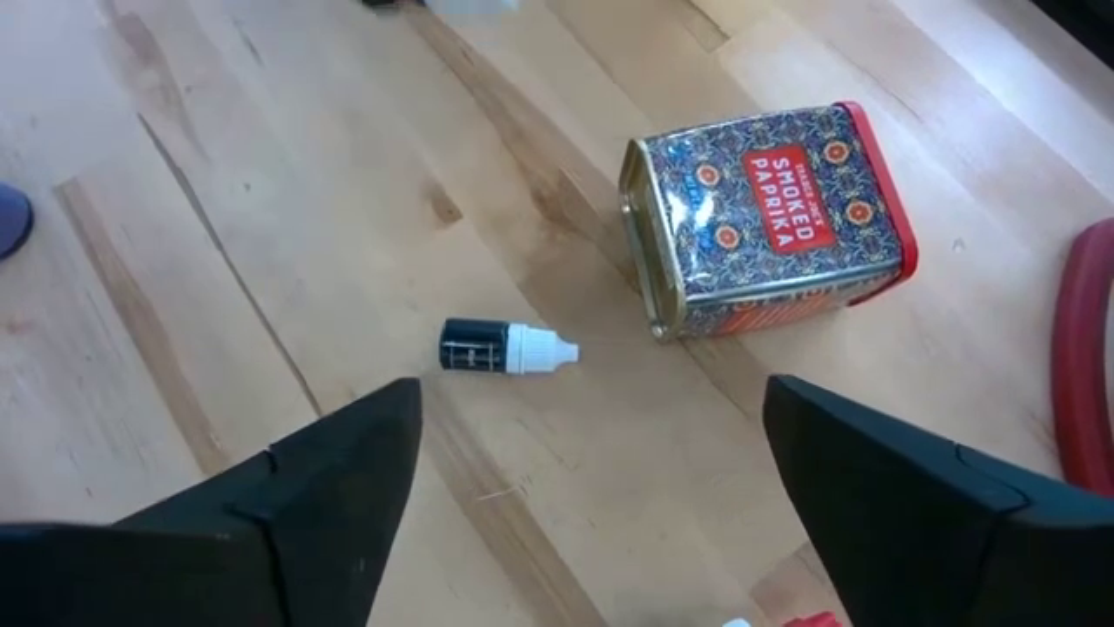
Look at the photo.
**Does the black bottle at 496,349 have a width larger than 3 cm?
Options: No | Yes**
No

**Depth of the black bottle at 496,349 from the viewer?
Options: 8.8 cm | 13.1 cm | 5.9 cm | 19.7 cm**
19.7 cm

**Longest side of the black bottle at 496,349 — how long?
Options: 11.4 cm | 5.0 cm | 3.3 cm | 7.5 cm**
5.0 cm

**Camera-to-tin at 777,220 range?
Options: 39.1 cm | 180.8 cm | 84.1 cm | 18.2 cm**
18.2 cm

